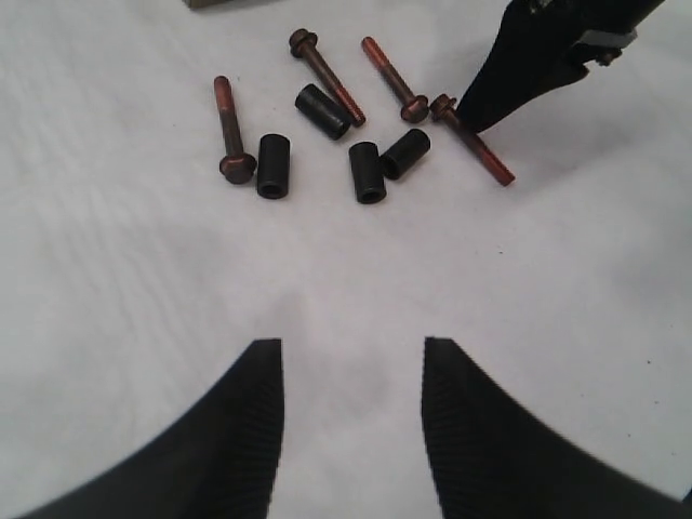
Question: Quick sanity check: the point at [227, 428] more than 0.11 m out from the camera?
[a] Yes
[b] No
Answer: b

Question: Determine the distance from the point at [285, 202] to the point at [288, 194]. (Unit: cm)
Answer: 0.6 cm.

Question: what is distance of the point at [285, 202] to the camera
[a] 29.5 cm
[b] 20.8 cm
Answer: a

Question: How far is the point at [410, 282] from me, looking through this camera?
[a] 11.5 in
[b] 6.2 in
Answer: a

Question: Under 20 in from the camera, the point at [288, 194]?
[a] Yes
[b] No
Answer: a

